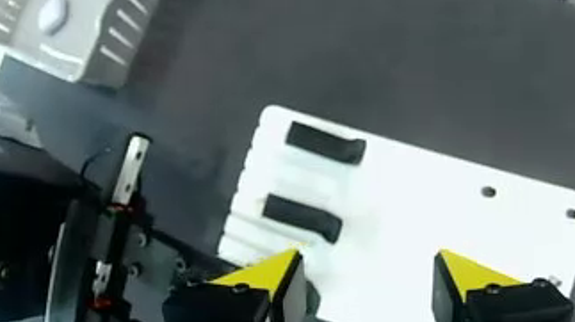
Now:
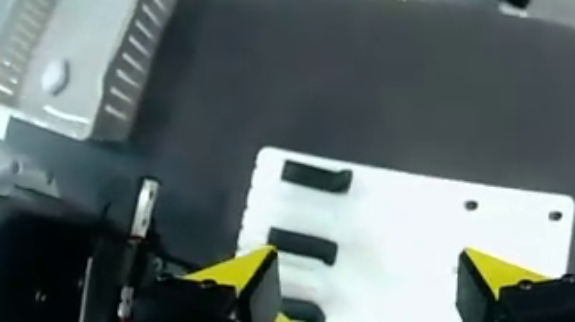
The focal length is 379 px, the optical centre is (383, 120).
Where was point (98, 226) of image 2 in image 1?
[75, 188]
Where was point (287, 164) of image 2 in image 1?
[294, 126]
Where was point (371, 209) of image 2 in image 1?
[381, 184]
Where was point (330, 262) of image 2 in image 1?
[332, 239]
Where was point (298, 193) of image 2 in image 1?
[303, 159]
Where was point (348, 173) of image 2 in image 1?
[361, 143]
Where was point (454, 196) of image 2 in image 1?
[472, 180]
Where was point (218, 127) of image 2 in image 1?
[221, 79]
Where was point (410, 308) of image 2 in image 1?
[404, 294]
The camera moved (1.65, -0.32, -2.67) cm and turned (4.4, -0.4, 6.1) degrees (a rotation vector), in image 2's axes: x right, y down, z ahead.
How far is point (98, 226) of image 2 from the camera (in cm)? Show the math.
Same point in image 1: (75, 188)
Lens distortion: too large to triangulate
Depth ≈ 14.4 cm
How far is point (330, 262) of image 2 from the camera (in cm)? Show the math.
Same point in image 1: (332, 239)
Lens distortion: too large to triangulate
Depth ≈ 28.1 cm
